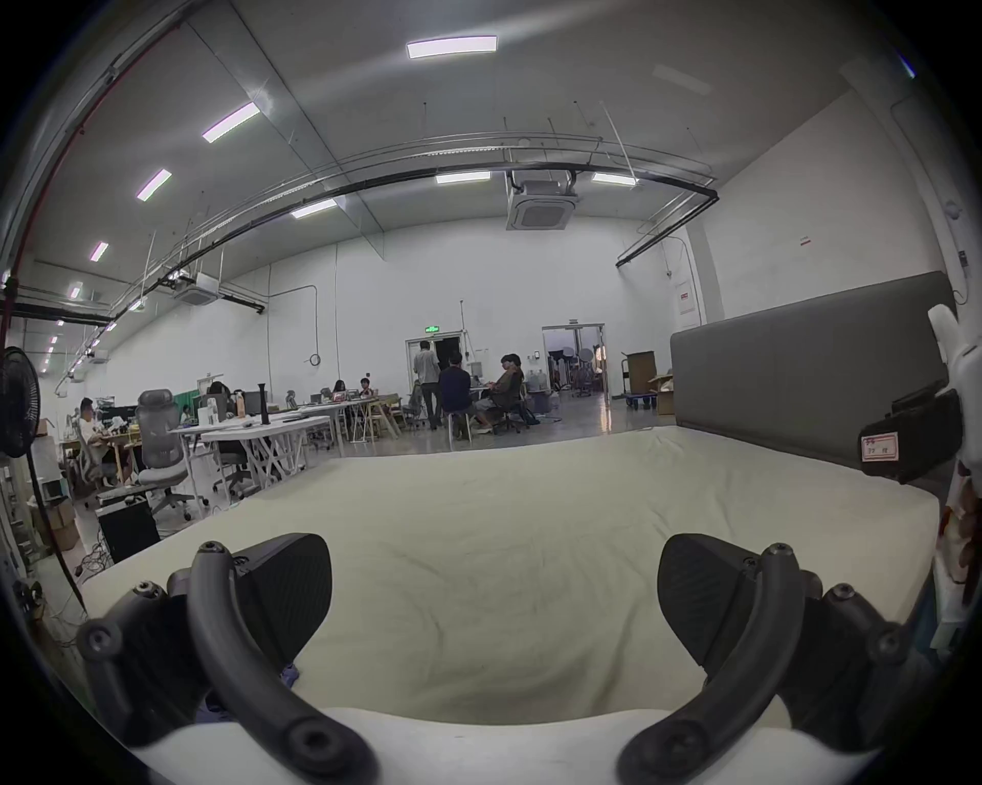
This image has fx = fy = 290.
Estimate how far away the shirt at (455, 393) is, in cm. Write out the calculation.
Real size ≈ 66.1 cm
Endpoints: (454, 366), (456, 411)
Apparent size = √((456 - 454)² + (411 - 366)²) = 45 px
Distance = focal length · real size / apparent size = 290 · 66.1 / 45 = 426.0 cm
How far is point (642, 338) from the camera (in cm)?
718.6
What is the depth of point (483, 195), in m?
5.892
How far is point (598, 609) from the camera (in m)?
0.325
